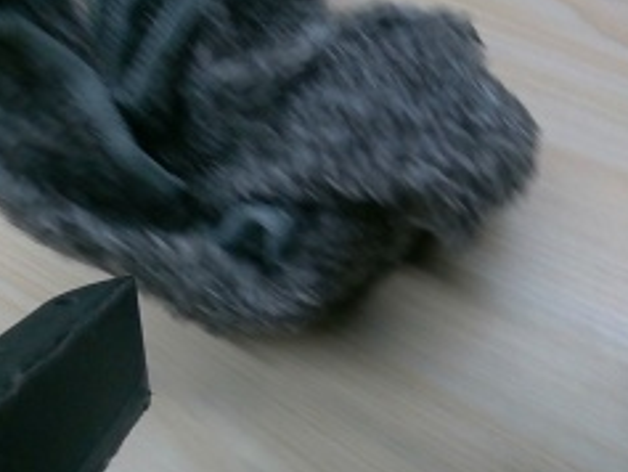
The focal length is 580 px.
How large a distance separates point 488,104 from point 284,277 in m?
0.056

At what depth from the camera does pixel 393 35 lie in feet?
0.407

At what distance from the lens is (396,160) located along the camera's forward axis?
0.113 metres

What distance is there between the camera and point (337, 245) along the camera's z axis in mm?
124

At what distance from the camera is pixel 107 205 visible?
5.23 inches

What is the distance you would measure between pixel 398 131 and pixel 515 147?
0.080 ft

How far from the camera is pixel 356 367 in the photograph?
0.141 metres

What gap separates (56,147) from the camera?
0.422ft

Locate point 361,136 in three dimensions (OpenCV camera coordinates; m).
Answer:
(0.010, -0.020, 0.117)

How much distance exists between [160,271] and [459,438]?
7.7 centimetres

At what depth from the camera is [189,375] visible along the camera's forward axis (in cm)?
14.7

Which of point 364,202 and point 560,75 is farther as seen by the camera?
point 560,75

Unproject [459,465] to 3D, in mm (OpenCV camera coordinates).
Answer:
(33, 51, 125)

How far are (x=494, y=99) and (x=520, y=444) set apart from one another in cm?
7.7

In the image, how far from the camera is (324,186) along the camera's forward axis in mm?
118

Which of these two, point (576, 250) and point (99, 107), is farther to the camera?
point (576, 250)

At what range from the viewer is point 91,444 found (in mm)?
75

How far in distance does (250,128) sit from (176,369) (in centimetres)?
6.4

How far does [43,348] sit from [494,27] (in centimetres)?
18.1

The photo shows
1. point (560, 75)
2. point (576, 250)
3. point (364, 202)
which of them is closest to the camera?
point (364, 202)

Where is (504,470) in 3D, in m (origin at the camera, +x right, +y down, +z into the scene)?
(0.042, 0.052, 0.122)

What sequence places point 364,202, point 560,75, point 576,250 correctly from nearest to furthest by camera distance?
point 364,202 < point 576,250 < point 560,75

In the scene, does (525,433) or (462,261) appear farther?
(462,261)
